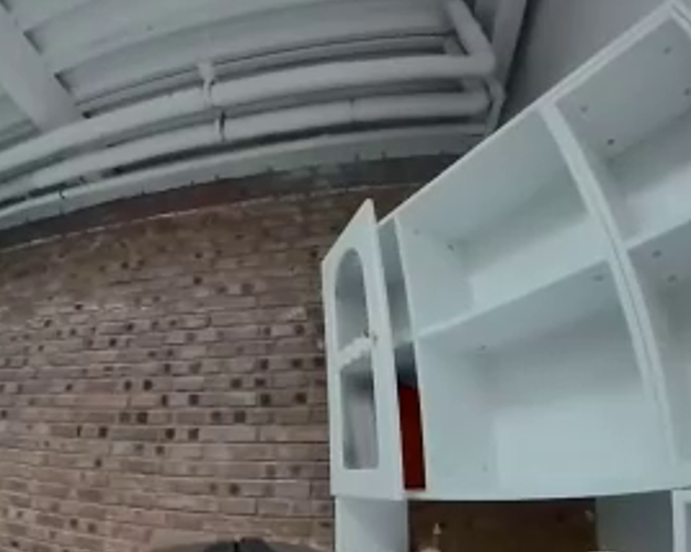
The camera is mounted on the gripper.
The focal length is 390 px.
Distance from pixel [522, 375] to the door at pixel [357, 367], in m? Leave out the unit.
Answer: 0.378
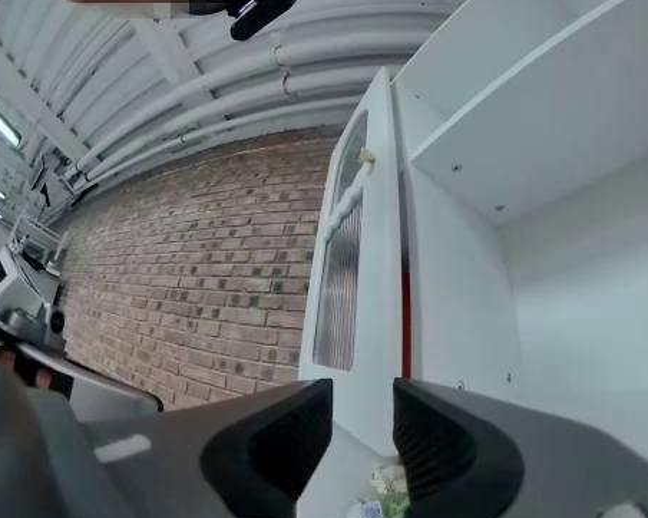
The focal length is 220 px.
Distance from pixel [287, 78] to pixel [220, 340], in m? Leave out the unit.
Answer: 1.240
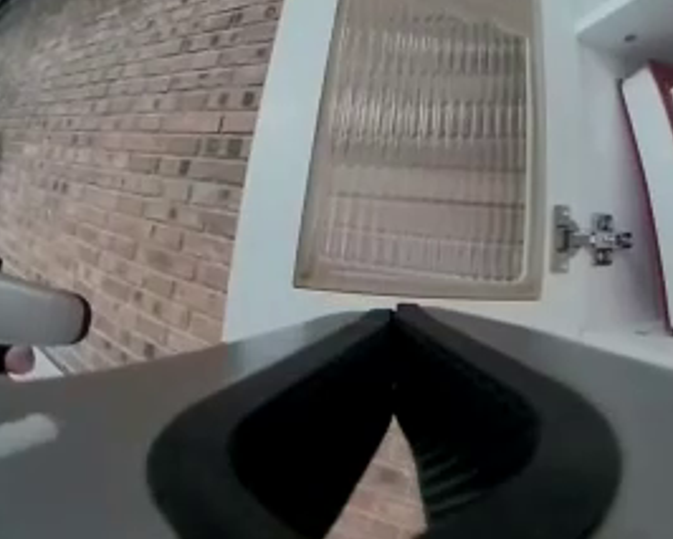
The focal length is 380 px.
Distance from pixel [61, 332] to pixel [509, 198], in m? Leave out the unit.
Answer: 0.319
